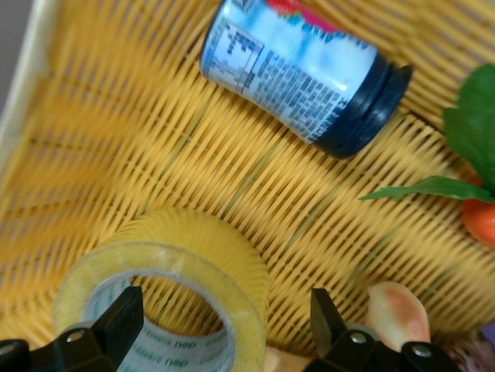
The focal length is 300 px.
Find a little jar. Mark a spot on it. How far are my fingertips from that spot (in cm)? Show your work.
Where the fingertips would meet: at (229, 296), depth ≈ 16.4 cm
Little jar: at (305, 82), depth ≈ 11.6 cm
Ahead = object depth - fingertip depth = 11.6 - 16.4 = -4.8 cm
Right of the fingertips ≈ 3.3 cm
Down from the fingertips ≈ -10.0 cm
Total distance = sqrt(ahead^2 + right^2 + down^2) = sqrt((-4.8)^2 + 3.3^2 + (-10.0)^2) = 11.6 cm
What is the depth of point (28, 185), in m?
0.147
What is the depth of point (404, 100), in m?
0.150
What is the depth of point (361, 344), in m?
0.102
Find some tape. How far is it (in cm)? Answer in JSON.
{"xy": [166, 291], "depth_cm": 20.2}
